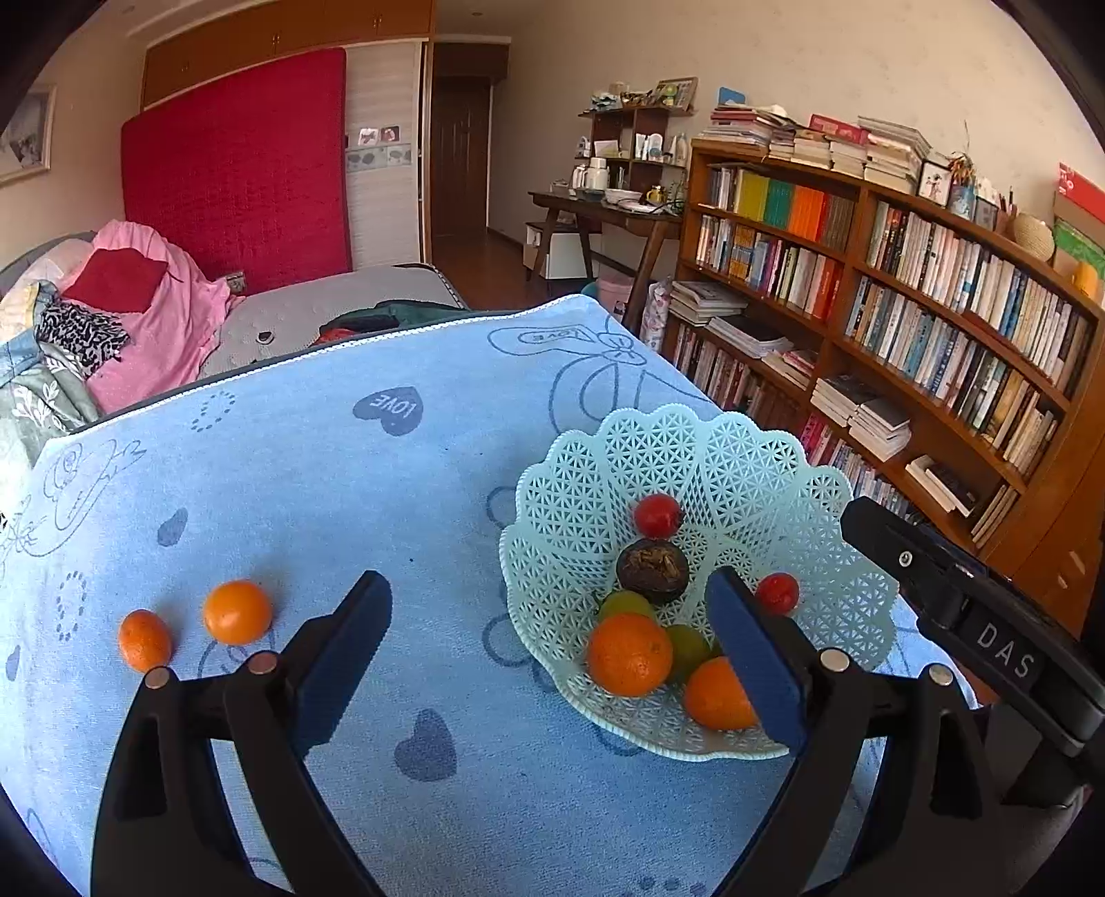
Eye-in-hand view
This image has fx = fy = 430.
Q: Would the red tomato at [657, 515] go between two walls 0.01 metres apart? True or false?
A: False.
Q: Which one is farther, camera-wise: the blue towel or the green fruit at [619, 602]?
A: I think the blue towel.
Q: What's the range from the camera to the red tomato at [657, 515]? Round it.
A: The depth is 0.24 metres.
